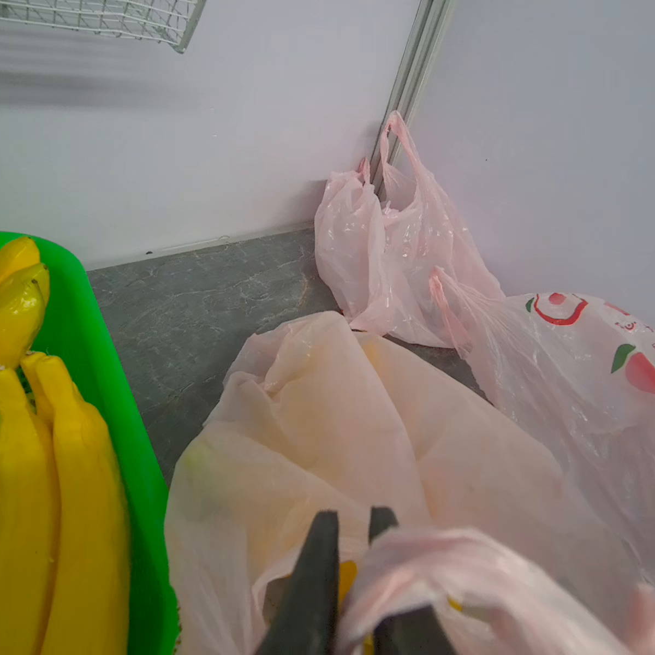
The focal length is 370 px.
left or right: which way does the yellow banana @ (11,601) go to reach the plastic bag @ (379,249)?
right
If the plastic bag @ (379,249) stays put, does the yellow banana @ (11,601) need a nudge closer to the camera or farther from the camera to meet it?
farther
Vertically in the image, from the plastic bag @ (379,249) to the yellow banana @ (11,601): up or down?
down
